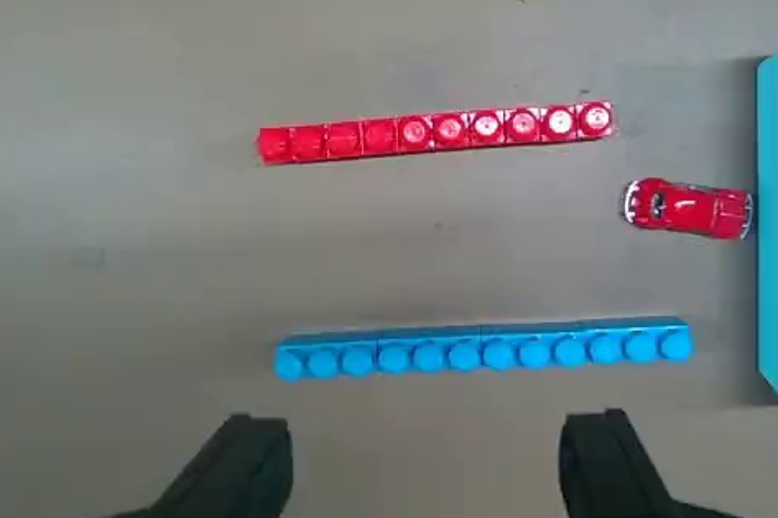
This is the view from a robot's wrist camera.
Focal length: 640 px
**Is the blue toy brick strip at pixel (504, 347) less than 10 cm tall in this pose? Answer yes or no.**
yes

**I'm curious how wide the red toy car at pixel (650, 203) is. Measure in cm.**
The red toy car at pixel (650, 203): about 4.4 cm.

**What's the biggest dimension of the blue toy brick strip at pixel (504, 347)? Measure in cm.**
37.2 cm end to end.

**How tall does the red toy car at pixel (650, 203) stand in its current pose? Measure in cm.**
Its top is 2.3 cm up.

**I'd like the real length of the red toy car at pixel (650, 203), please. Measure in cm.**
About 11.0 cm, I think.

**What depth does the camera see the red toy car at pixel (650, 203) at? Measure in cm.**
Looks like 59.0 cm.

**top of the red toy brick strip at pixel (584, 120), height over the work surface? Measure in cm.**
It reaches 4.8 cm.

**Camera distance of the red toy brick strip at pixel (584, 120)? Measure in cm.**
The depth is 54.4 cm.

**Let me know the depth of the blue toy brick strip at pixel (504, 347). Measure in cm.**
I'd estimate 56.6 cm.

